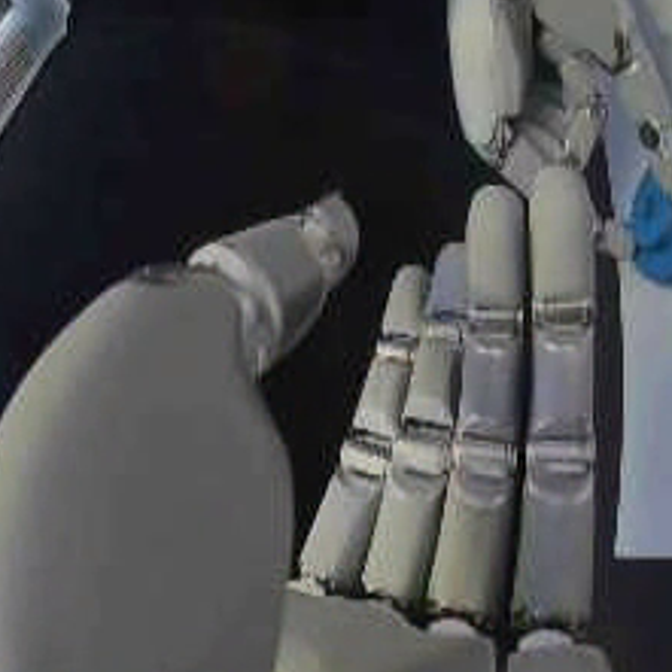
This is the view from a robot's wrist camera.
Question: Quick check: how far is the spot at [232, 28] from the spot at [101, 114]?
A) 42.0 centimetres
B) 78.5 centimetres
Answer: A

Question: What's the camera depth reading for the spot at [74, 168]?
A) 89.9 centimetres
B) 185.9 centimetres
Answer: A

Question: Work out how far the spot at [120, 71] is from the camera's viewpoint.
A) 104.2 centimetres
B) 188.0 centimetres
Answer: A

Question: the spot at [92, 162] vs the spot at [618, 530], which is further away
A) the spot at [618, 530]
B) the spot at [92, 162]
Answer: B

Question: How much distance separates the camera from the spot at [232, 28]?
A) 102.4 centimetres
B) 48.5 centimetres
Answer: A

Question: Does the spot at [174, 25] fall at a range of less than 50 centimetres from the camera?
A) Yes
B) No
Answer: B

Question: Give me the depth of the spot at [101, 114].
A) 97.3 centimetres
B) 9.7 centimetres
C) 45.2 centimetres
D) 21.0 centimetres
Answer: A

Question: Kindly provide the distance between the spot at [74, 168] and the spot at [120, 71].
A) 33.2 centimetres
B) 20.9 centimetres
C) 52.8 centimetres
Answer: A

